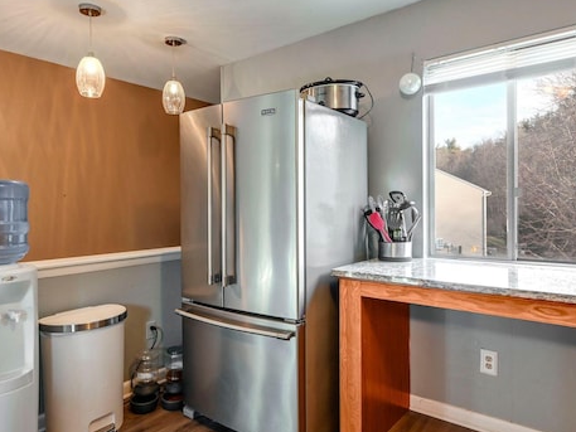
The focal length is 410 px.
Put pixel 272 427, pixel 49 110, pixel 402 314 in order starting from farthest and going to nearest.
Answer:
pixel 49 110 > pixel 402 314 > pixel 272 427

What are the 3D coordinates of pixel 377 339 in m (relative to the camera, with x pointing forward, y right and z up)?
(2.21, 0.47, -0.66)

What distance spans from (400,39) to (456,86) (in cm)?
48

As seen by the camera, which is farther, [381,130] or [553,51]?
[381,130]

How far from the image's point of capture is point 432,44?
8.15 feet

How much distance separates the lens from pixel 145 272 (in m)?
2.78

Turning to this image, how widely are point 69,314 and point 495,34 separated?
9.30ft

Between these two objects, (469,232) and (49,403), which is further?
(469,232)

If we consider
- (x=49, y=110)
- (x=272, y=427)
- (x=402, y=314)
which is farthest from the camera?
(x=49, y=110)

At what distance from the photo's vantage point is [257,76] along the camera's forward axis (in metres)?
3.37

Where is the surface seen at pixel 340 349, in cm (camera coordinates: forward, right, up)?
(213, 27, -69)

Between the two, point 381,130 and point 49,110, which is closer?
point 381,130

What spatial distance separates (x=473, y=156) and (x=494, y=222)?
0.40 meters

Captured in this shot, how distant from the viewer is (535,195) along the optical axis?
89.6 inches

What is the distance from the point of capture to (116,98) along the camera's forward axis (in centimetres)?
384

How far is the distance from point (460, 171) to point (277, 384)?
1626 mm

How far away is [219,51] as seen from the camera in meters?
3.23

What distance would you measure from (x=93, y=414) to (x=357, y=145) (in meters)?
2.09

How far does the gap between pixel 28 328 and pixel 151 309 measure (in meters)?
0.97

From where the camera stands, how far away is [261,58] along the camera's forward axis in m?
3.33

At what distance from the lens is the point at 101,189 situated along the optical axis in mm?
3742

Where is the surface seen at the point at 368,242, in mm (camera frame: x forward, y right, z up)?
(2622, 509, -166)

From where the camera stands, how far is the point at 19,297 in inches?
74.3
